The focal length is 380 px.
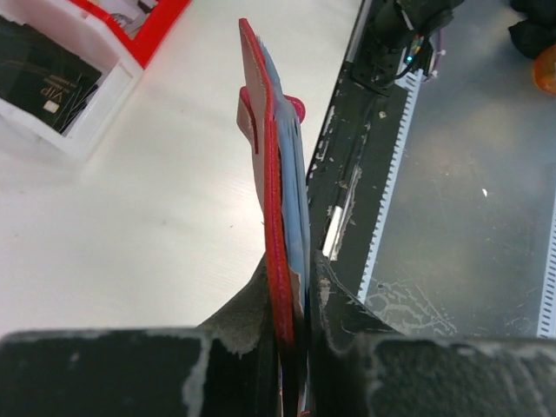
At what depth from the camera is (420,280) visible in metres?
0.529

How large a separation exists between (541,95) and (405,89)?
1.063ft

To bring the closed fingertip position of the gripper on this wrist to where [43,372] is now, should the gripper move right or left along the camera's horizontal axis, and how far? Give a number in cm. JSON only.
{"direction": "left", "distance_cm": 2.7}

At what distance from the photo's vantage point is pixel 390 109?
1.811 feet

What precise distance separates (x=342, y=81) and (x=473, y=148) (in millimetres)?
253

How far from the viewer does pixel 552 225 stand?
641 millimetres

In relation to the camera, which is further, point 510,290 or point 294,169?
point 510,290

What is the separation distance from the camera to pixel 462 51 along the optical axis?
2.044 ft

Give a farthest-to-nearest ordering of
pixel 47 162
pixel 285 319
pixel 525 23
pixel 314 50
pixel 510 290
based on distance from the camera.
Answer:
pixel 525 23 > pixel 510 290 > pixel 314 50 > pixel 47 162 > pixel 285 319

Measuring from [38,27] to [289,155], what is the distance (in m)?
0.426

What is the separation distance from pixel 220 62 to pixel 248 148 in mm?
114

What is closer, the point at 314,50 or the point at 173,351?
the point at 173,351

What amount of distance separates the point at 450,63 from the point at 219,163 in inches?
16.97

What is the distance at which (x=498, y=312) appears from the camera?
22.49 inches

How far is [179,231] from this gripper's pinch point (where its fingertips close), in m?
0.307

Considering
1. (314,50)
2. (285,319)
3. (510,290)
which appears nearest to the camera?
(285,319)

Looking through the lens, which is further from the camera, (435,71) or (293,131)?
(435,71)

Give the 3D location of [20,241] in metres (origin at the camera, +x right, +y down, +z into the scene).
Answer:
(-0.252, 0.032, 0.382)

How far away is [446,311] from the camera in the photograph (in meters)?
0.538

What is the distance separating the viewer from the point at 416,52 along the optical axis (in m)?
0.581

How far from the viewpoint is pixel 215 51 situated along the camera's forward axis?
475mm

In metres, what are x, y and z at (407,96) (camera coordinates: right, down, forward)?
(0.199, -0.172, 0.567)

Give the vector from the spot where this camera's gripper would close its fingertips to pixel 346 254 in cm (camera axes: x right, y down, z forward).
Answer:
(8.4, 4.2, 34.6)

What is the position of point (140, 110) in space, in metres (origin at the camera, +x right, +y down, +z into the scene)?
(-0.156, -0.111, 0.436)

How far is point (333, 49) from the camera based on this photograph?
534 mm

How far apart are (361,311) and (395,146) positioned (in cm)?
49.9

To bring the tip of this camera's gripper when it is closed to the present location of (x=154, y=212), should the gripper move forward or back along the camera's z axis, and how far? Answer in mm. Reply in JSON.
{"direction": "forward", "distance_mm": 277}
